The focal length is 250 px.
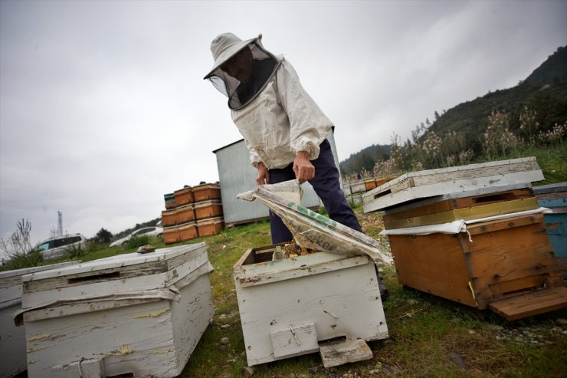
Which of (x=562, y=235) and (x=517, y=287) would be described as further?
(x=562, y=235)

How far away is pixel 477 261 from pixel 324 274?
874 millimetres

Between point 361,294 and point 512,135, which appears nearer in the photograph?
point 361,294

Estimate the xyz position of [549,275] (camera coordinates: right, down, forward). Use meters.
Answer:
(1.55, 0.50, 1.46)

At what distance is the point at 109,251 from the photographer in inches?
377

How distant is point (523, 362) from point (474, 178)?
95 centimetres

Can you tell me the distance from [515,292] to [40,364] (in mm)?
2657

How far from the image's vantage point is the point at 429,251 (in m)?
1.74

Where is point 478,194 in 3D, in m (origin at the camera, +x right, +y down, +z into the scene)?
(1.19, 0.03, 1.53)

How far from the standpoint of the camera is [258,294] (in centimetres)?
140

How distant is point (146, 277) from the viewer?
4.65 feet

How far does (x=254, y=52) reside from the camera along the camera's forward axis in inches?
89.0

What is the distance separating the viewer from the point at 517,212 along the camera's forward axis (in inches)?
59.9

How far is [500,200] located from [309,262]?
1340mm

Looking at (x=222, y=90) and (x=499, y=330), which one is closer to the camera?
(x=499, y=330)

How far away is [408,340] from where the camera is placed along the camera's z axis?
1480mm

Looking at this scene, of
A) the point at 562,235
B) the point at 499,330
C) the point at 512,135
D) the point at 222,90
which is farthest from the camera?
the point at 512,135

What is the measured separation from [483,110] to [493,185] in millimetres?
40244

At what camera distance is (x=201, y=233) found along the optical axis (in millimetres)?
8820

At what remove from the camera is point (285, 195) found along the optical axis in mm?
1645

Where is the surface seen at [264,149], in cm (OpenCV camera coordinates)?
(-17, -35, 228)

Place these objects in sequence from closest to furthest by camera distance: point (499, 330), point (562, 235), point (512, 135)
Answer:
1. point (499, 330)
2. point (562, 235)
3. point (512, 135)

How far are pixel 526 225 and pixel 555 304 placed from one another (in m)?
0.43
